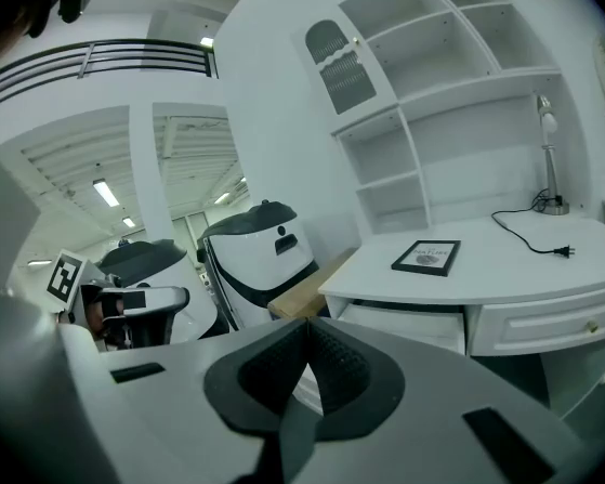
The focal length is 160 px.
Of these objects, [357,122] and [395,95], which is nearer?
[395,95]

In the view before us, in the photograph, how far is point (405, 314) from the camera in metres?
0.386

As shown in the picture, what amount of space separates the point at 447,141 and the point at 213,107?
6.875 feet

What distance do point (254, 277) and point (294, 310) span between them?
306mm

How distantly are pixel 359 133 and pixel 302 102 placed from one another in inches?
22.21

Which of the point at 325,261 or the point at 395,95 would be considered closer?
the point at 395,95

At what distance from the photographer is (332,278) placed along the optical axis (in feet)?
1.638

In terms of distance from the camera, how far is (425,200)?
1.589ft

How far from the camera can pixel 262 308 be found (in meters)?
0.758

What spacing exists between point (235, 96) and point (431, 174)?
183.6 centimetres

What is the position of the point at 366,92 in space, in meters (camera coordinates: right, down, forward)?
(0.232, -0.555, 0.450)

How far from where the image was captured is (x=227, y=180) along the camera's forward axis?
4240 millimetres

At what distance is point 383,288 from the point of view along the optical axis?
1.168 ft

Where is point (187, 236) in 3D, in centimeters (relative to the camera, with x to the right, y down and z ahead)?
(-409.4, -17.3, 520.3)

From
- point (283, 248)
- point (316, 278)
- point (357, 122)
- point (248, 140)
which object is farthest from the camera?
point (248, 140)

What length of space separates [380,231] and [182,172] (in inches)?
158.70

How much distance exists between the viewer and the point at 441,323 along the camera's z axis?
31.6 cm

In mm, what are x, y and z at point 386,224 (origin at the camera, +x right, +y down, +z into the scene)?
(442, -90, 793)

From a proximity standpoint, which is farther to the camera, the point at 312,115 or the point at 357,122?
the point at 312,115

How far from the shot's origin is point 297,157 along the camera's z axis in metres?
1.061

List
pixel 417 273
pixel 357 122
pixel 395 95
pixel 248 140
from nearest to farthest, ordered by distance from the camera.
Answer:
pixel 417 273, pixel 395 95, pixel 357 122, pixel 248 140

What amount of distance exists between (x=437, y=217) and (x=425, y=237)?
25.1 cm

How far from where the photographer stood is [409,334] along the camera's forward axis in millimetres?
377
